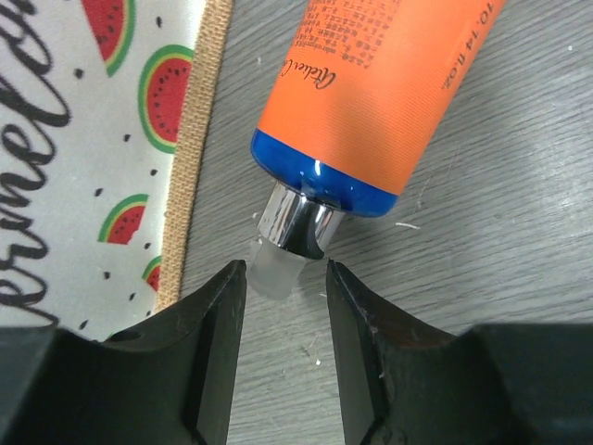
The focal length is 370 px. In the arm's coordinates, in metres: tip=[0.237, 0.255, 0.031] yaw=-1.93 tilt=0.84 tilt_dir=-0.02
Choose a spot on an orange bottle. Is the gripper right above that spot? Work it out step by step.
Orange bottle: pixel (373, 69)
Going straight down, the gripper lands at: (286, 270)
Offset right in the picture ~ 0.040 m
Offset up in the picture ~ 0.064 m
Picture right, in the arm's axes = (cos(yaw), sin(yaw)) = (cos(-1.93), sin(-1.93)) = (-0.352, -0.936)
Picture up, in the arm's axes = (-sin(yaw), cos(yaw)) = (0.936, -0.352)
Move = offset right * picture right + offset up * picture up = 0.040 * (-0.352, -0.936) + 0.064 * (0.936, -0.352) = (0.046, -0.060) m
Target = tip + move = (0.237, 0.255) + (0.046, -0.060) = (0.283, 0.195) m
Distance to move = sqrt(0.046**2 + (-0.060)**2) = 0.076 m
Lined up (within 0.02 m)? 0.076 >= 0.02, so no
